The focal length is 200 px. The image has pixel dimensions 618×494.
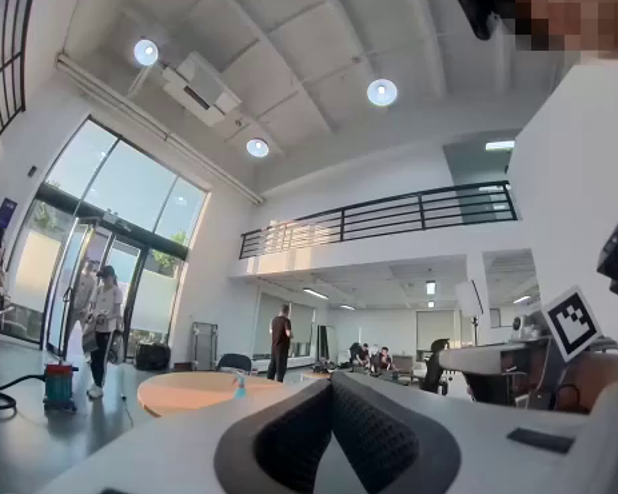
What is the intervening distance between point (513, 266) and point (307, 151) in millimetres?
5115

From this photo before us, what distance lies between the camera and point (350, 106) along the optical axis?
4143 mm

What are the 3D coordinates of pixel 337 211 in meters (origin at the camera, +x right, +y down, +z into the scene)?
(0.538, -0.696, 3.938)

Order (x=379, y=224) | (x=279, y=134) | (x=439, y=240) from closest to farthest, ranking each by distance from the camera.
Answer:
1. (x=439, y=240)
2. (x=379, y=224)
3. (x=279, y=134)

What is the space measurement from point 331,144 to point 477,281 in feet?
13.53

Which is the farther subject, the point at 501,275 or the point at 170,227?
the point at 170,227

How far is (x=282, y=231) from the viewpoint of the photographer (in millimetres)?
4696

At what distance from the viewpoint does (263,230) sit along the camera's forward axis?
4.96 metres

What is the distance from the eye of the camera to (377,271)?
3.90 meters

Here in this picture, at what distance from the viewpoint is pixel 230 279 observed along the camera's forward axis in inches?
192.65

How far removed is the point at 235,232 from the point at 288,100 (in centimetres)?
339.6

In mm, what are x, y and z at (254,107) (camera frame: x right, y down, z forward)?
(-1271, -3226, 4274)

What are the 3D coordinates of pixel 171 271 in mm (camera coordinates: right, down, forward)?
(-3000, 456, 3990)

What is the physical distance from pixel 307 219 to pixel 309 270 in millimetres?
1237

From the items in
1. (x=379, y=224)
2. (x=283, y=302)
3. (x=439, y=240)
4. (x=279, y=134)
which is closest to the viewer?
(x=439, y=240)

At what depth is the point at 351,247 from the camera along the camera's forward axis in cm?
331.1

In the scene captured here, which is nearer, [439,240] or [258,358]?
[439,240]

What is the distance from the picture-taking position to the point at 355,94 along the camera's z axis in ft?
12.67

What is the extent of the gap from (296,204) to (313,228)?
0.96 metres

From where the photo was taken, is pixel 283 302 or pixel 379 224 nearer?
pixel 379 224

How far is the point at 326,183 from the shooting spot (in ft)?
14.88

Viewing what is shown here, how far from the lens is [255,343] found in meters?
5.13

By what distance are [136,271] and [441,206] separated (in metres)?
5.63
